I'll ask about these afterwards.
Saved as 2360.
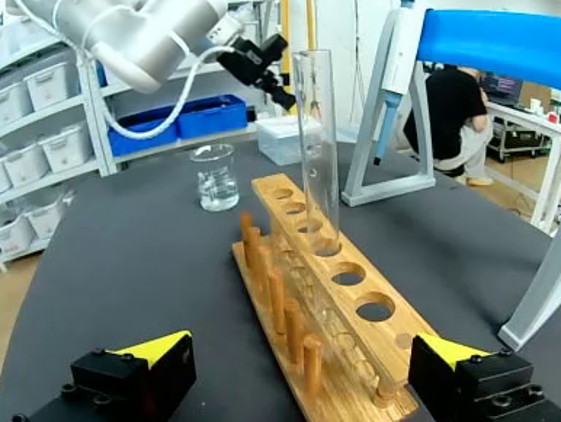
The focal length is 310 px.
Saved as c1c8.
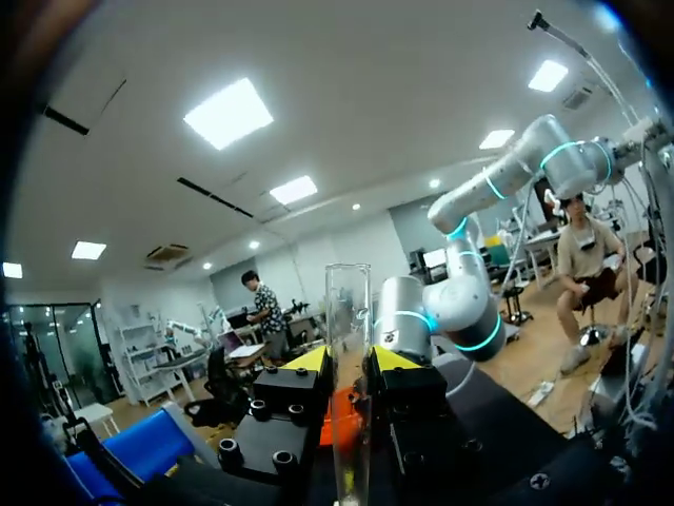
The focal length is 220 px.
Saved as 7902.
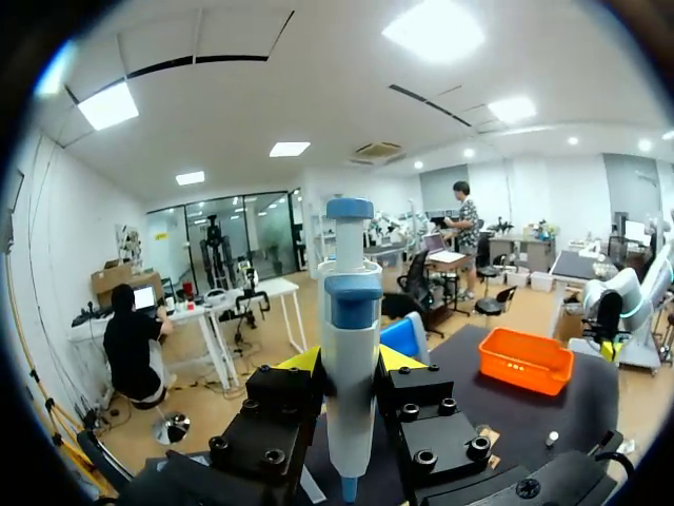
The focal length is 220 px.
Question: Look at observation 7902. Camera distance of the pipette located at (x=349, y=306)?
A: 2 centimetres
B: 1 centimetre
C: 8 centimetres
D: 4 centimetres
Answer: C: 8 centimetres

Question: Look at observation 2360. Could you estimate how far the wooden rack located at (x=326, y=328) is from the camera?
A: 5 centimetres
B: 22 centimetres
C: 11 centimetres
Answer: B: 22 centimetres

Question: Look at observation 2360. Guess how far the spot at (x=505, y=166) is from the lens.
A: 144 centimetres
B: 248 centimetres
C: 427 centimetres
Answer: B: 248 centimetres

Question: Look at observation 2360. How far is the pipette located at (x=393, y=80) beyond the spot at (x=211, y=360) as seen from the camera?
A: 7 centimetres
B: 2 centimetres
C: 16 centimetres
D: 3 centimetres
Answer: A: 7 centimetres

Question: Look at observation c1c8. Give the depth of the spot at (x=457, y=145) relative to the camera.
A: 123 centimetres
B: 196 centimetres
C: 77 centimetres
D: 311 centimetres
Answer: D: 311 centimetres

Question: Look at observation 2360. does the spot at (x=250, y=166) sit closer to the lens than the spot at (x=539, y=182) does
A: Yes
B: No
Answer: A: Yes

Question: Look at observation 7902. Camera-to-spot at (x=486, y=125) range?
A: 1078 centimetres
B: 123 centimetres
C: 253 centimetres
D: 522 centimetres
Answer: C: 253 centimetres

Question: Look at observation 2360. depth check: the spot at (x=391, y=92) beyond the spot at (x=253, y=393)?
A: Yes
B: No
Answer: A: Yes

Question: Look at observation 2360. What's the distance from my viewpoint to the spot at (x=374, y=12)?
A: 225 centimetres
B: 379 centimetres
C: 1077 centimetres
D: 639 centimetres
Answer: A: 225 centimetres

